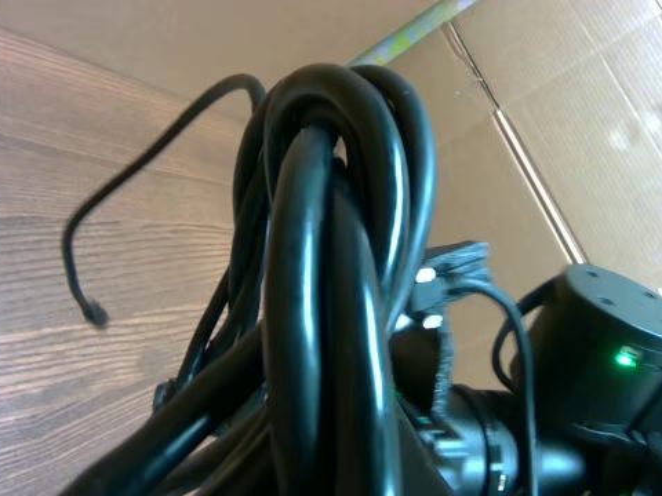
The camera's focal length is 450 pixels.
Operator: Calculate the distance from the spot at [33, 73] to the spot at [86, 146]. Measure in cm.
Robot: 10.0 centimeters
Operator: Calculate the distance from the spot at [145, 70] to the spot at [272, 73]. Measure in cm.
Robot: 22.2 centimeters
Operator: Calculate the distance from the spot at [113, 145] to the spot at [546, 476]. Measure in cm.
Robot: 61.3 centimeters
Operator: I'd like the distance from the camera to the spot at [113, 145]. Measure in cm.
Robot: 61.1 centimeters
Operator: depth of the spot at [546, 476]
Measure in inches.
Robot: 7.6 inches
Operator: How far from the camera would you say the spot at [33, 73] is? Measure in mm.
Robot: 560 millimeters
